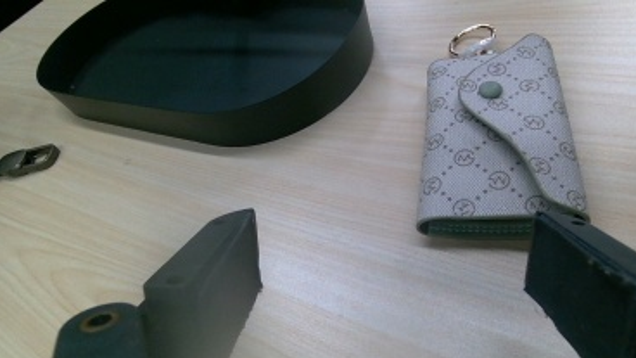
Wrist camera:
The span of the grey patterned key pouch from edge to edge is 6 centimeters.
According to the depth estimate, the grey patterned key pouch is 15 centimeters from the camera.
